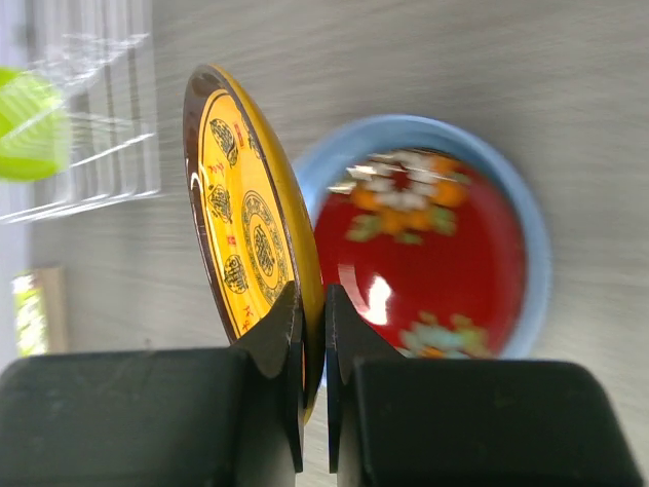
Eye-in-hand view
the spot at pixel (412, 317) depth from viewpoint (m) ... 0.268
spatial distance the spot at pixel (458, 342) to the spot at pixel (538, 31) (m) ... 0.191
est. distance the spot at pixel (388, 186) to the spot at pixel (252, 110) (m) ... 0.158
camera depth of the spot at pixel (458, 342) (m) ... 0.249
